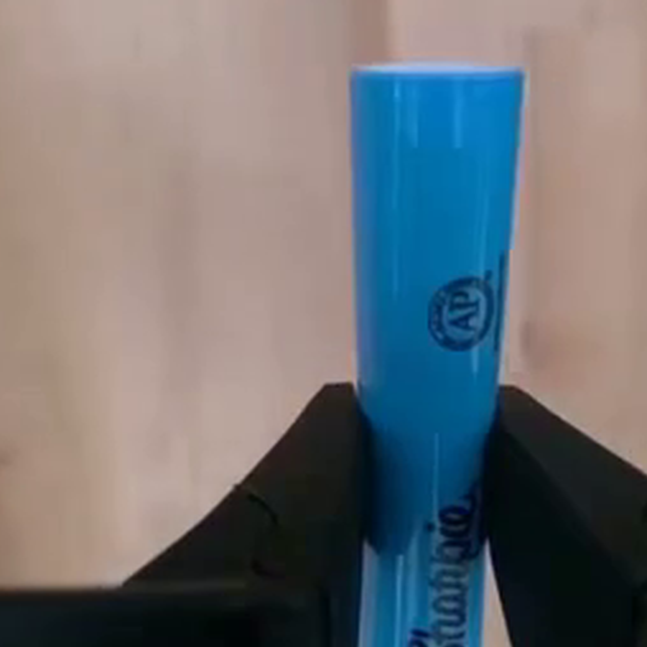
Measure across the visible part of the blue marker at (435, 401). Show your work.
True span ≈ 1.5 cm
Endpoints: (360, 401), (495, 401)
Span in the image = 495 - 360 = 135 px
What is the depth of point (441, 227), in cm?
8.5
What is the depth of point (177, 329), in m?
0.253
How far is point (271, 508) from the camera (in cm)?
7.1
